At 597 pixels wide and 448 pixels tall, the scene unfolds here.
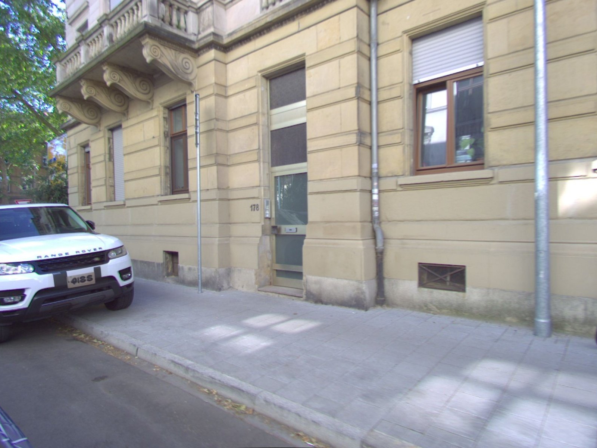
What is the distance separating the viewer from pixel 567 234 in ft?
14.4

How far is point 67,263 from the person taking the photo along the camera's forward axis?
482 centimetres

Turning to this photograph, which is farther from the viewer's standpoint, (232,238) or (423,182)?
(232,238)

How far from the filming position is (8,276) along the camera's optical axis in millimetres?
4483

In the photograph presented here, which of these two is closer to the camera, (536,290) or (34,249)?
(536,290)

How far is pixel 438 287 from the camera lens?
5.37m

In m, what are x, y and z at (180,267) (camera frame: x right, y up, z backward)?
(-2.52, -0.89, -7.81)

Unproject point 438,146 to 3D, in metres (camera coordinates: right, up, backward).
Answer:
(2.06, 1.11, -5.57)

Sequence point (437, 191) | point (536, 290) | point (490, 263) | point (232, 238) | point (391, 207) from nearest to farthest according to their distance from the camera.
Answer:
point (536, 290) → point (490, 263) → point (437, 191) → point (391, 207) → point (232, 238)

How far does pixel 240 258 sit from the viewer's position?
7033 millimetres

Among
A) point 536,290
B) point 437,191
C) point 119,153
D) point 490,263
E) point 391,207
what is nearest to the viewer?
point 536,290

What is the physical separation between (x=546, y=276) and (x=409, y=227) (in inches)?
69.0

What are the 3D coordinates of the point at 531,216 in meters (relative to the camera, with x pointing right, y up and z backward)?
(2.82, 0.09, -4.62)

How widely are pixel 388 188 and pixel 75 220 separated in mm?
5375

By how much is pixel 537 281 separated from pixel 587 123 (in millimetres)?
1800

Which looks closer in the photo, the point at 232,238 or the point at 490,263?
the point at 490,263

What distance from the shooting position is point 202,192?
736 centimetres

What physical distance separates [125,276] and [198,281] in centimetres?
188

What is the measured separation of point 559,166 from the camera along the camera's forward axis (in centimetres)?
428

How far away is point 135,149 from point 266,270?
4948mm

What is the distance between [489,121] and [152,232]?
285 inches

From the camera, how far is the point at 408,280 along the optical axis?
5435 millimetres

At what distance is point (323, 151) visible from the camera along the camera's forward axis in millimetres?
5933
